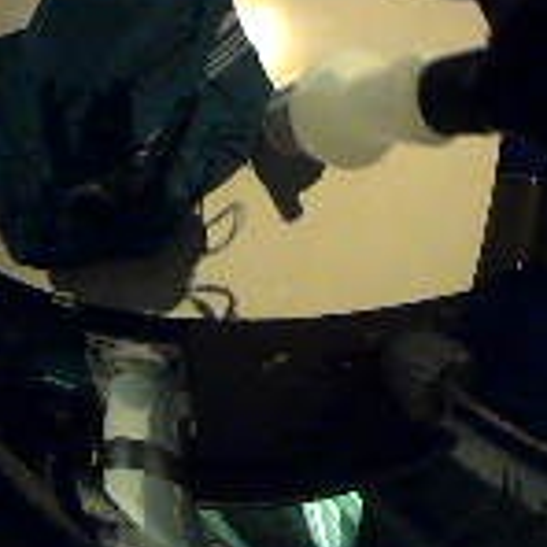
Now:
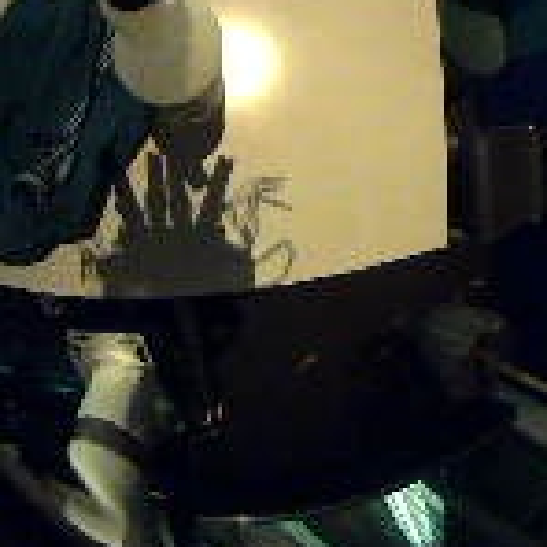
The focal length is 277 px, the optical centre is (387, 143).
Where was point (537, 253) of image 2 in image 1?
[513, 297]
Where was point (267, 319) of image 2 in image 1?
hidden
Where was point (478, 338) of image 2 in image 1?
[443, 366]
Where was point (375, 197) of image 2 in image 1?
[433, 245]
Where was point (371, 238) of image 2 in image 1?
[422, 279]
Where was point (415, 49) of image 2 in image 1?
hidden
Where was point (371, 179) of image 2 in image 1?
[434, 228]
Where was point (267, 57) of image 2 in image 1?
hidden
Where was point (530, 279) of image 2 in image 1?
[500, 319]
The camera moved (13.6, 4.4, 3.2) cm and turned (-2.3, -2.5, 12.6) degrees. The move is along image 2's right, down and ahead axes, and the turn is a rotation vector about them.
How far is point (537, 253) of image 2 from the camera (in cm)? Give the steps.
In image 1: (513, 297)
Lens distortion: too large to triangulate
Estimated depth ≈ 148.7 cm
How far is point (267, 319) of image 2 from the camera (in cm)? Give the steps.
In image 1: hidden, so can't triangulate
Estimated depth ≈ 108.0 cm
